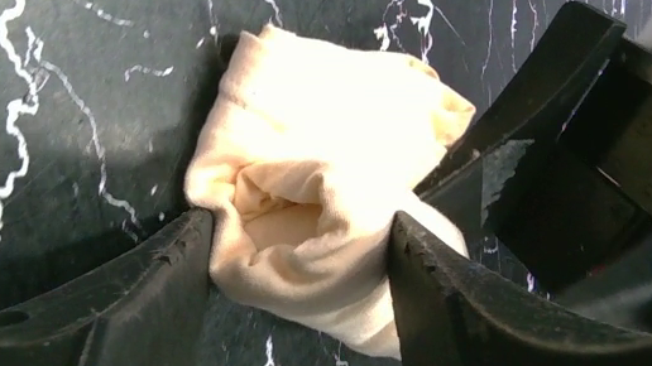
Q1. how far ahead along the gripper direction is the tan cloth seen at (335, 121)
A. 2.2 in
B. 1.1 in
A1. B

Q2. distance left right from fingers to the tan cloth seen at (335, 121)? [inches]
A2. right 0.4 in

